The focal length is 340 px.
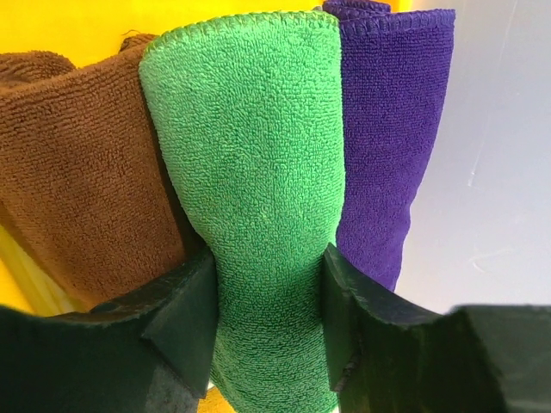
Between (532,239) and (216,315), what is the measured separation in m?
0.206

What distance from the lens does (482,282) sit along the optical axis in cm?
25.2

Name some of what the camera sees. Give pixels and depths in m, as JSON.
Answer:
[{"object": "rolled dark purple towel", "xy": [391, 146], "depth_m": 0.146}, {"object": "rolled brown towel", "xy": [86, 163], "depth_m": 0.102}, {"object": "rolled bright green towel", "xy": [250, 146], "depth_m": 0.099}]

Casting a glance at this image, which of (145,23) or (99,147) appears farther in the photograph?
(145,23)

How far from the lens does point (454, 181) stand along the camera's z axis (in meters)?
0.237

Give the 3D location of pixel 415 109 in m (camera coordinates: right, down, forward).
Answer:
(0.056, -0.040, 0.143)

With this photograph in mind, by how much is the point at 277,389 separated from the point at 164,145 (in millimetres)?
101

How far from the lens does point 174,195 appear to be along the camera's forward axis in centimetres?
12.2

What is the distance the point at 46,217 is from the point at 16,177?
0.049ft

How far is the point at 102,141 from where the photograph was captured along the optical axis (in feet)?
0.334

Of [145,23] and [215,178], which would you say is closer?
[215,178]

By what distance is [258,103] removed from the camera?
94 mm

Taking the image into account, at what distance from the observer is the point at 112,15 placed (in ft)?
0.464

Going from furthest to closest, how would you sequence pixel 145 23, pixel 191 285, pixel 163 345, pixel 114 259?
pixel 145 23 > pixel 114 259 > pixel 191 285 > pixel 163 345

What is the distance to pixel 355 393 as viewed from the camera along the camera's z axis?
77mm

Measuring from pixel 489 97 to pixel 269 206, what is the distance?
17.1 cm

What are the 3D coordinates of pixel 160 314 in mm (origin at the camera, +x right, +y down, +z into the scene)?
(-26, 24, 73)

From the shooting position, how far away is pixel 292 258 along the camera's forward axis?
0.115 m
